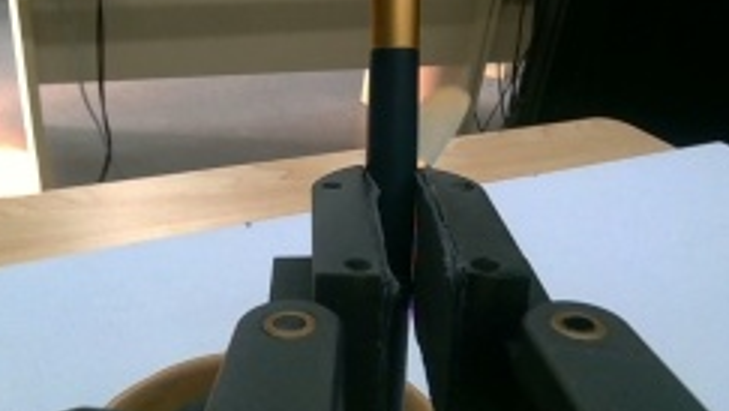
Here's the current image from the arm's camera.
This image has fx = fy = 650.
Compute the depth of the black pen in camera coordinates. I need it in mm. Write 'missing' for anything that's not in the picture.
About 109 mm
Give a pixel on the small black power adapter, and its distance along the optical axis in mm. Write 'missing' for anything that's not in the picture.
missing
